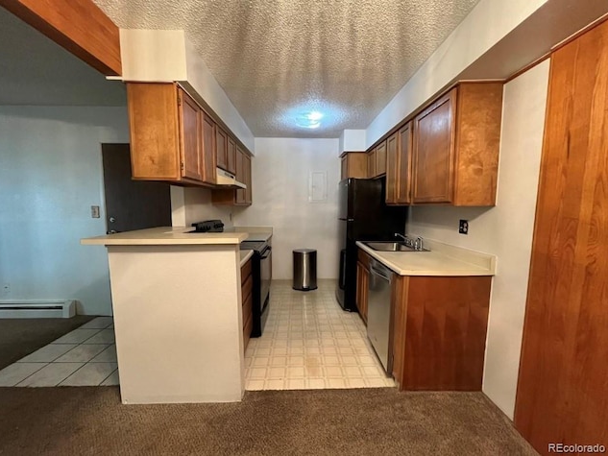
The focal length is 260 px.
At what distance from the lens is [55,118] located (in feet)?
9.44

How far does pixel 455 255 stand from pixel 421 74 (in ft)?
4.81

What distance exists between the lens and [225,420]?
1622 mm

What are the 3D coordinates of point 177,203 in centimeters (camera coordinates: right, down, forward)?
(-116, -23, 237)

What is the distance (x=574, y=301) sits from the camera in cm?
123

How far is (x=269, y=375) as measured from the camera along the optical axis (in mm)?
2056

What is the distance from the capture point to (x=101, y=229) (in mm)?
3012

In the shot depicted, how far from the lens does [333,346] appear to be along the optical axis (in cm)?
249

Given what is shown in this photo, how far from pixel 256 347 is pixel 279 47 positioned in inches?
97.0

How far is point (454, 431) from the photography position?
154 cm

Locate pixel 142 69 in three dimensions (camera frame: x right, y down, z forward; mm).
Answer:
(-1023, -1004, 1641)

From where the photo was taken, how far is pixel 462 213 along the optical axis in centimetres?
210

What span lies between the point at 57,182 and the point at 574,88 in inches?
174

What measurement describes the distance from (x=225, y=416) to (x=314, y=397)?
598 mm

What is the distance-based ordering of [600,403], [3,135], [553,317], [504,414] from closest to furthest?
[600,403], [553,317], [504,414], [3,135]

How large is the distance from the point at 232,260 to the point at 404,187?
172cm

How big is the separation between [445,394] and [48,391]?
2.83 m

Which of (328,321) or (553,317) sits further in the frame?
(328,321)

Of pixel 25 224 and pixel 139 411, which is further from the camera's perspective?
pixel 25 224

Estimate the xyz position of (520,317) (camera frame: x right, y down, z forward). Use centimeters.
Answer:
(129, 54, 156)

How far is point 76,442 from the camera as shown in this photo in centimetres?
147

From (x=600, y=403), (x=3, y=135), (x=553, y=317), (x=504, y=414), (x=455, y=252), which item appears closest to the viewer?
(x=600, y=403)

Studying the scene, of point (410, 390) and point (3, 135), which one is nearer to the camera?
point (410, 390)
